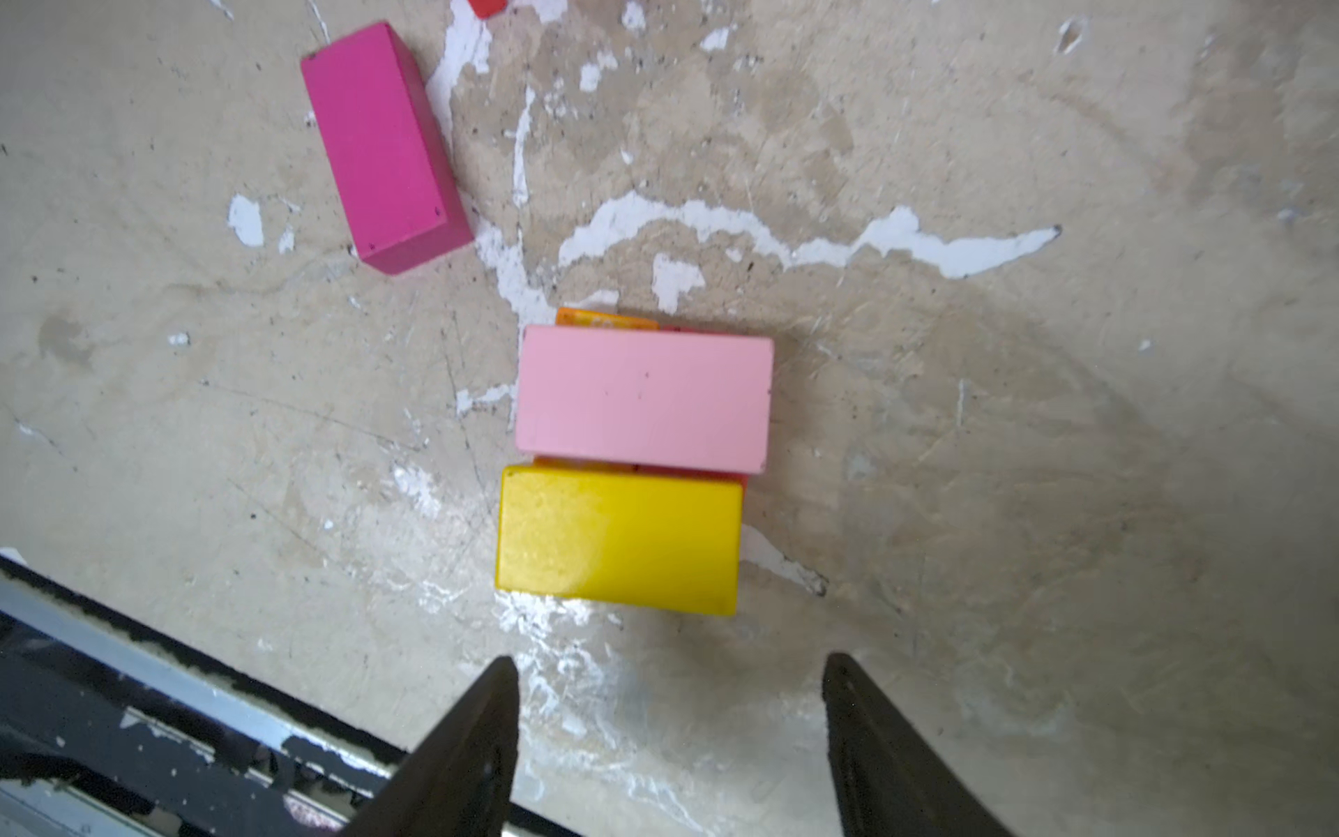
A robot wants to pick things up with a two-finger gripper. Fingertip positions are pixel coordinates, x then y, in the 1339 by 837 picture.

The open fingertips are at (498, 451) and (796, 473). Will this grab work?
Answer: Yes

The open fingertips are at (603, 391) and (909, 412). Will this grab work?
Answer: No

